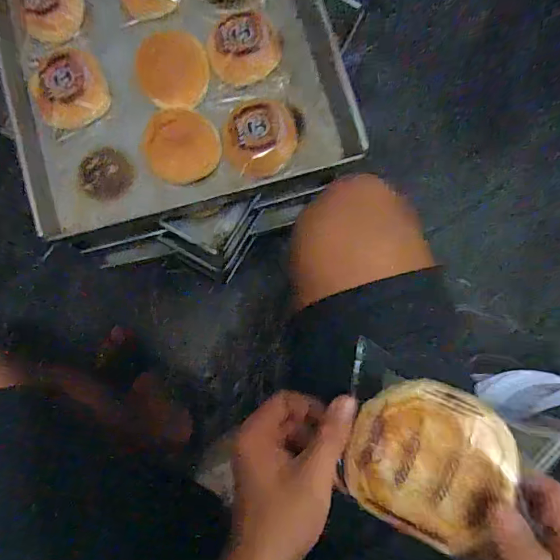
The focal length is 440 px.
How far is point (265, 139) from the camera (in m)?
0.55
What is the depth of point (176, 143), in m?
0.55
